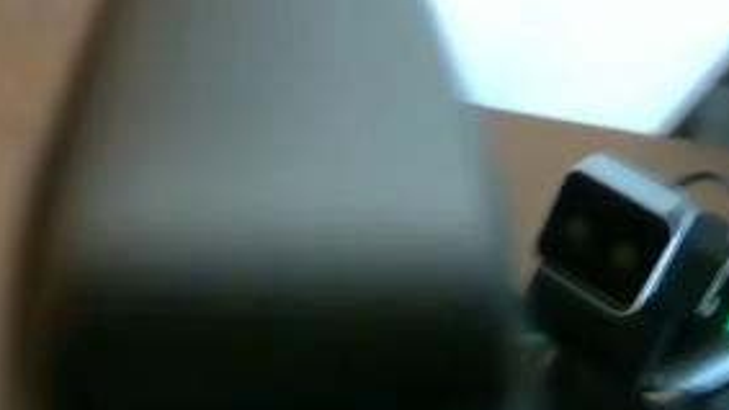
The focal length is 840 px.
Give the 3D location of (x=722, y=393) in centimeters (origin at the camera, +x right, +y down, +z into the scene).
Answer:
(14.0, 7.3, 35.5)

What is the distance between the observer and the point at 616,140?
3.908 feet

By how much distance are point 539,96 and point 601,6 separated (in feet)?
0.998

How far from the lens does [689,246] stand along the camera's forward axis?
0.318 meters

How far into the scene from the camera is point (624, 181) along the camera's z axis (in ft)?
1.013

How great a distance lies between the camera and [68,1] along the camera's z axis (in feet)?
0.821

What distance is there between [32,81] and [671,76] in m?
0.890

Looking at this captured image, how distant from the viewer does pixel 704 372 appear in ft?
1.147

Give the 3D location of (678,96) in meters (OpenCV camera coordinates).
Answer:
(0.382, -0.135, 1.060)

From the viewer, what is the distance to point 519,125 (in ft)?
3.947

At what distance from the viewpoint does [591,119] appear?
1211 mm

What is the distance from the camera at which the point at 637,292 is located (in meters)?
0.314

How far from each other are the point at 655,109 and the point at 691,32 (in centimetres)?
25.7

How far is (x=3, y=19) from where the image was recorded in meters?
0.219

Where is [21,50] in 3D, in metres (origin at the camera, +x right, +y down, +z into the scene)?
(-0.100, -0.045, 0.232)
